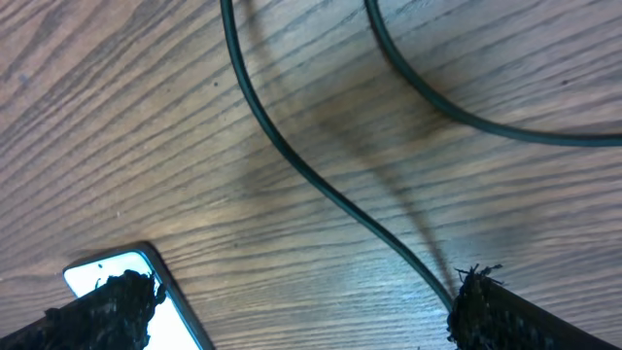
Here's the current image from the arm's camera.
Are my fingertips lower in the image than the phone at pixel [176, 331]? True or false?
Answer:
False.
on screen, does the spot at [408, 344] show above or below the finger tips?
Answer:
In the shot, the spot at [408, 344] is below the finger tips.
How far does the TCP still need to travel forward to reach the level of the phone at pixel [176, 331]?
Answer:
6.7 cm ahead.
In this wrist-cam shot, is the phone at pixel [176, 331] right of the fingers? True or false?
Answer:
False.
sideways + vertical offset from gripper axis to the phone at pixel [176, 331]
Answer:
Go 8.4 cm to the left and 10.2 cm down.
